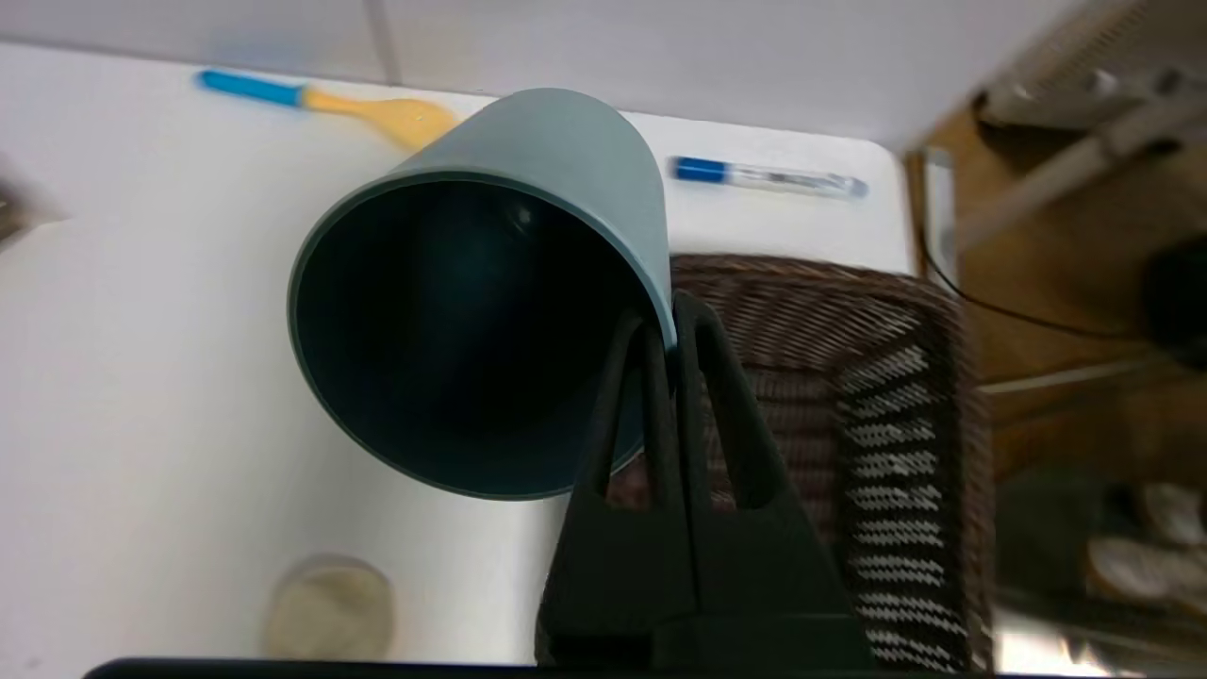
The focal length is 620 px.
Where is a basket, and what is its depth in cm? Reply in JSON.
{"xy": [849, 310], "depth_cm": 39.8}
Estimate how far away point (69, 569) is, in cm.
34.0
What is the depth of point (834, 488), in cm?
42.9
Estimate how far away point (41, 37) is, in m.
0.41
